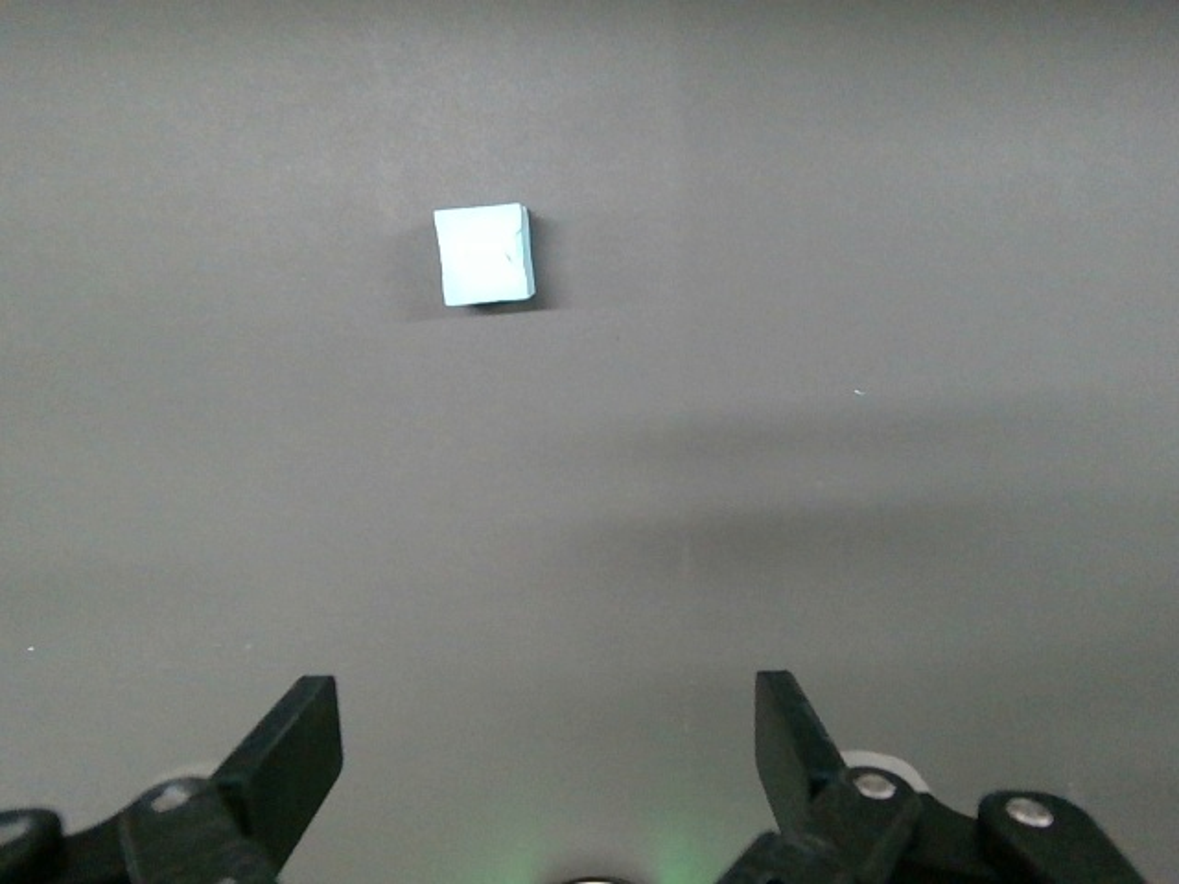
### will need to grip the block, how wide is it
5.9 centimeters

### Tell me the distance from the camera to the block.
47.6 centimeters

